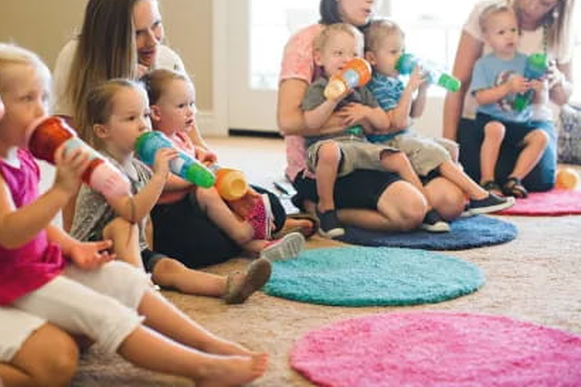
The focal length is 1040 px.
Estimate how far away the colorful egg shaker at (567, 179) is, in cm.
333.6
